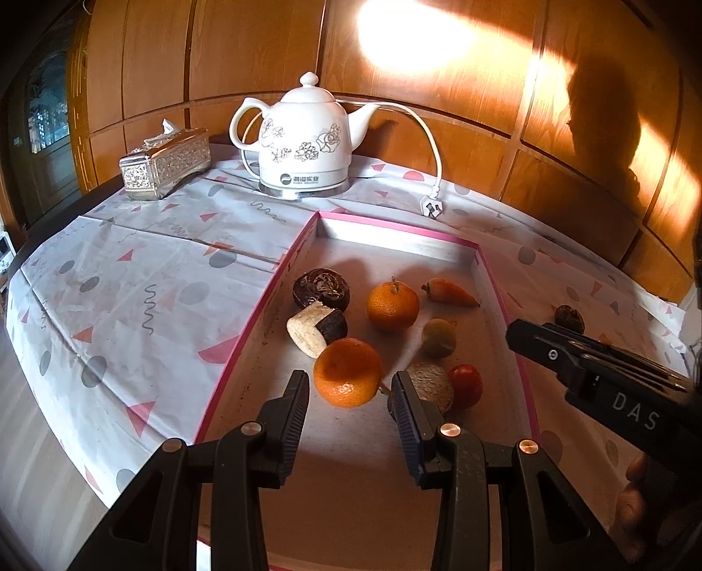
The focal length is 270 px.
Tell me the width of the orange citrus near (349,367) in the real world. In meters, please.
0.039 m

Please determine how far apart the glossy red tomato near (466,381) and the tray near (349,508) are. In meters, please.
0.105 m

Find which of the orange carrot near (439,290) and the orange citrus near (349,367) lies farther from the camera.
The orange carrot

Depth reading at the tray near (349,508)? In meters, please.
0.116 m

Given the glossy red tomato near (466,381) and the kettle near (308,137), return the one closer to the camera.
The glossy red tomato

